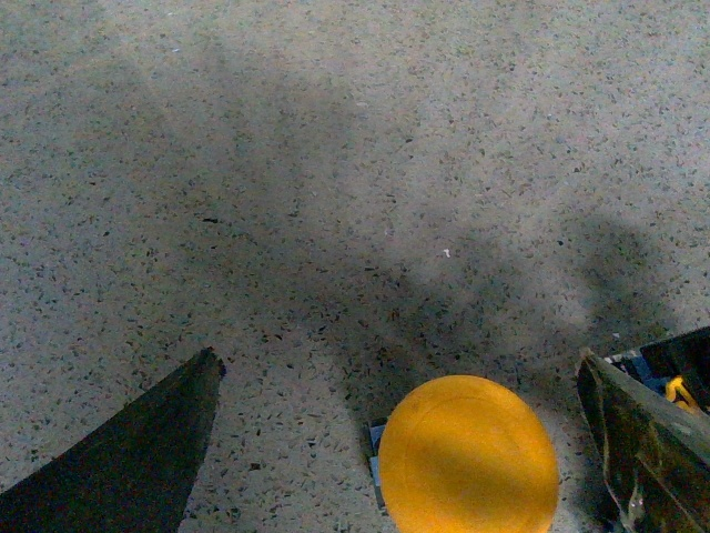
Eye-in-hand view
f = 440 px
Q: Using the camera on my hand, how far up or down is the yellow button @ (468, 455) from where I point in mm? Answer in a sentence.
A: To bring the jaws onto the yellow button @ (468, 455) vertically in the wrist view, the gripper should travel 5 millimetres down.
Q: Which way is the yellow button @ (468, 455), left or right of the gripper jaws? Answer in a sentence.
A: In this image, the yellow button @ (468, 455) sits on the gripper's right.
Q: The yellow button @ (468, 455) is how far from the camera in mm? Answer in a sentence.
A: Along the camera's viewing axis, the yellow button @ (468, 455) is 86 millimetres out.
